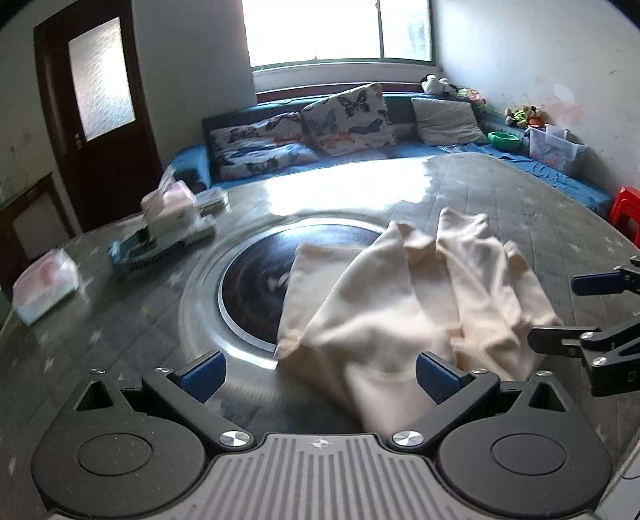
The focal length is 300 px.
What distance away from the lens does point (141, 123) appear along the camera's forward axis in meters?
1.697

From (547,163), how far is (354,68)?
1.904 metres

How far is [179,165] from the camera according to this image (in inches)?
51.18

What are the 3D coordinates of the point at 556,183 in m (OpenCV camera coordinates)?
(1.410, -0.588, 1.296)

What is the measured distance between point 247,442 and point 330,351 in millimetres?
162

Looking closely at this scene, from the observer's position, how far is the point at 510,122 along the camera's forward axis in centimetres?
180.2

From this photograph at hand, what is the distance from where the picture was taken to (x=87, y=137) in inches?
64.96

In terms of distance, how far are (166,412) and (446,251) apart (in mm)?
318

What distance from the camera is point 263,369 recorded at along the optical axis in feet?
0.796

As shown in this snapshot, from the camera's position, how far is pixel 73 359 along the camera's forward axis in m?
0.253

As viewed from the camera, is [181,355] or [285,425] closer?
[285,425]

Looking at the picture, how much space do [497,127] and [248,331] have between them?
8.603ft

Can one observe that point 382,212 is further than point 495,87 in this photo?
No

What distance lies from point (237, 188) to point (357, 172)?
0.253 meters

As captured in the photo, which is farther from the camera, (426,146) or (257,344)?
(426,146)

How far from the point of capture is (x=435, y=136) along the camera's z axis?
6.378ft

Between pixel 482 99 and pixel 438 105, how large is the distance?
0.624 metres

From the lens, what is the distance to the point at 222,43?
1459 millimetres

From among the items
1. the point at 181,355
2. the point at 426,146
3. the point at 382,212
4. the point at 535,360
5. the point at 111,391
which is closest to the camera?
the point at 111,391

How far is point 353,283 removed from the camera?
0.933 ft

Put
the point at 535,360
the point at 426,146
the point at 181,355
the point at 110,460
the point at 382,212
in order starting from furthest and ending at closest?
1. the point at 426,146
2. the point at 382,212
3. the point at 181,355
4. the point at 535,360
5. the point at 110,460

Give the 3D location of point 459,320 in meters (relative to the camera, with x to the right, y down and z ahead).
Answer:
(0.128, 0.036, 0.255)

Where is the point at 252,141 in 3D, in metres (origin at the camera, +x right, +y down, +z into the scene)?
(-0.439, -0.891, 1.704)
